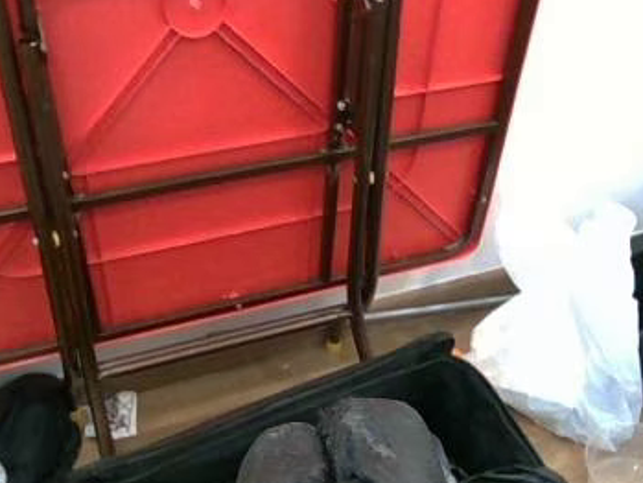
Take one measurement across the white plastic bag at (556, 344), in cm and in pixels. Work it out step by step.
Real size ≈ 30.9 cm
Opposite edges: (556, 218), (556, 432)
Size in pixels = 432 − 218 = 214 px
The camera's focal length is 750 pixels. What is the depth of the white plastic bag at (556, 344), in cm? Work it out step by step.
Depth = focal length × real size ÷ size in pixels = 750 × 30.9 ÷ 214 = 108.3 cm
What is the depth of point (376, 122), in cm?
83.6
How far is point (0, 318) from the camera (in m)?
0.890
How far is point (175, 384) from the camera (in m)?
1.147
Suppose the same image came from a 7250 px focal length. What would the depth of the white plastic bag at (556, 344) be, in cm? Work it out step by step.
Depth = focal length × real size ÷ size in pixels = 7250 × 30.9 ÷ 214 = 1046.8 cm
